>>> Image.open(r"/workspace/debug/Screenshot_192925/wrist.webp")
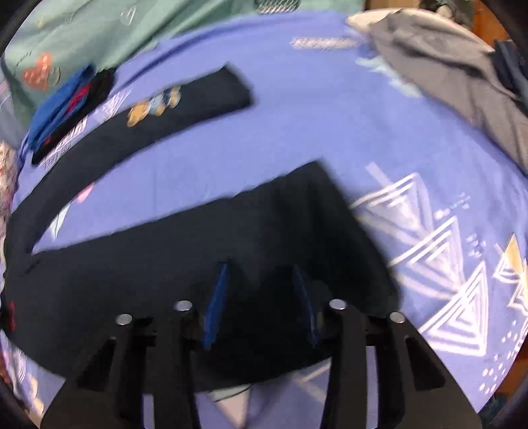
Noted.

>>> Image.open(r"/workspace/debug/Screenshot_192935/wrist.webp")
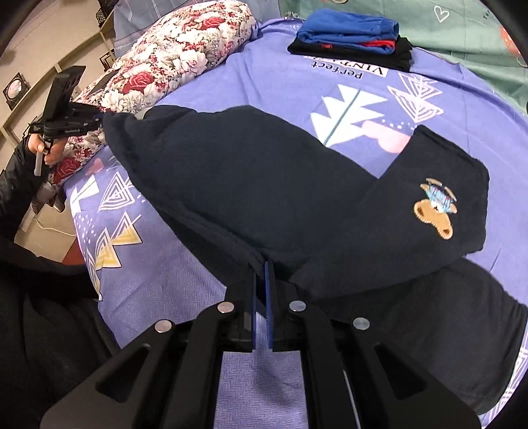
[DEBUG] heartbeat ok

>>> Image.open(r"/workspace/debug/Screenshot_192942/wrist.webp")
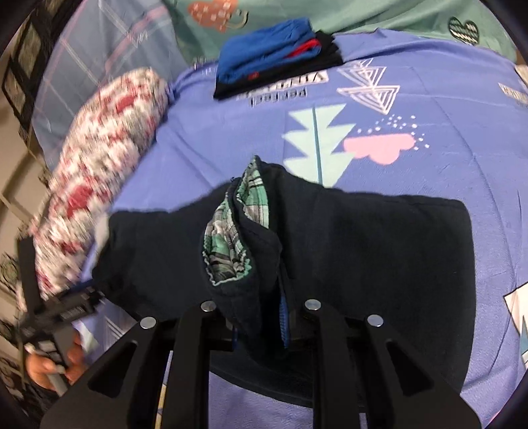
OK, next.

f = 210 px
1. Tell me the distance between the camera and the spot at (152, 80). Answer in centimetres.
about 41.7 centimetres
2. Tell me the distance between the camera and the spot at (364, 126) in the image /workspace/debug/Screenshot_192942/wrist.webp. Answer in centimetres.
about 22.0 centimetres
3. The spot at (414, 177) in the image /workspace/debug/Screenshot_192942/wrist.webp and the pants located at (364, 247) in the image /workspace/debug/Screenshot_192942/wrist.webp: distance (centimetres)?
about 11.2 centimetres
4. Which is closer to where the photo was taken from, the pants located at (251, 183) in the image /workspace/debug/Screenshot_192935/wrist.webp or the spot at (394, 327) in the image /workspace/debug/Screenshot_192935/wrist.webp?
the spot at (394, 327) in the image /workspace/debug/Screenshot_192935/wrist.webp
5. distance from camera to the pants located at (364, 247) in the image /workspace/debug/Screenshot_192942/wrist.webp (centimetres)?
about 12.0 centimetres
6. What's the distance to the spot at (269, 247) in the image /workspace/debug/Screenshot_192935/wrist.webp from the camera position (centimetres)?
about 14.8 centimetres
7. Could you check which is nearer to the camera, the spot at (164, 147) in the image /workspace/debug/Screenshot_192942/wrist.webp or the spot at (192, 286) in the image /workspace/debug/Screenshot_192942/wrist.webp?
the spot at (192, 286) in the image /workspace/debug/Screenshot_192942/wrist.webp
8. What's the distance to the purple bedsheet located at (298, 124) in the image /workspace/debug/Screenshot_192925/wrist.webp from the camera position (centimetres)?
about 19.0 centimetres
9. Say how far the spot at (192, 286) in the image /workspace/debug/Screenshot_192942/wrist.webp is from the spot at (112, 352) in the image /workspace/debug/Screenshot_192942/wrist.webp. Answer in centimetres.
about 13.2 centimetres
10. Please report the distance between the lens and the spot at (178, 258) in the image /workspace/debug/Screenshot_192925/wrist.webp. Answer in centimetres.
about 13.6 centimetres
